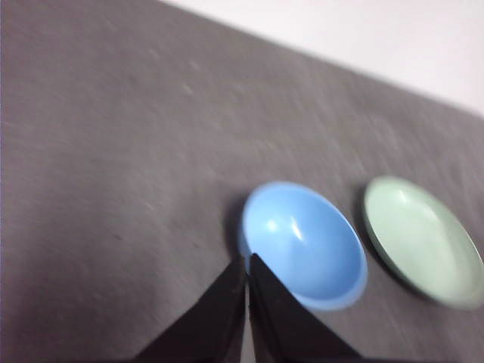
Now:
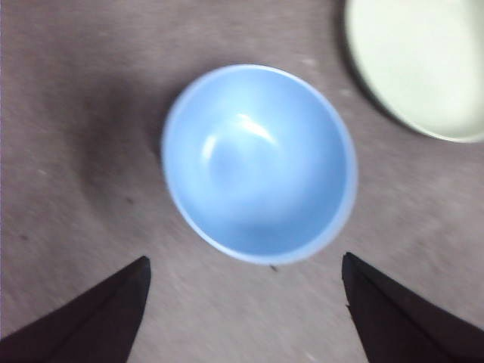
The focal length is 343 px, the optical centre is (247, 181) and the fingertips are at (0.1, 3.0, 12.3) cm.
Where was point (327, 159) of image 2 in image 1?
[345, 263]
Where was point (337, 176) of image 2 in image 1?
[351, 274]
